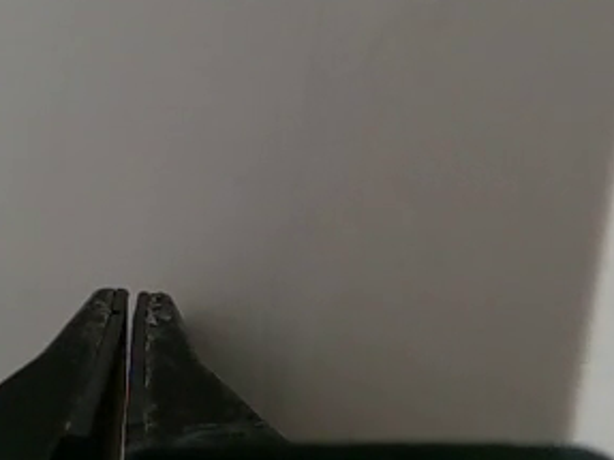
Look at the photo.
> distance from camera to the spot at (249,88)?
About 155 mm.
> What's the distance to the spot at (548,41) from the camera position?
About 122 mm.
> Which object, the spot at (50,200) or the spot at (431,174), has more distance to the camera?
The spot at (50,200).
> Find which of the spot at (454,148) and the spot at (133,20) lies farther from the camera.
The spot at (133,20).
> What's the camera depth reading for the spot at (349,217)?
About 136 mm.
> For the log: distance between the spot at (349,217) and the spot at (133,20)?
About 78 mm.
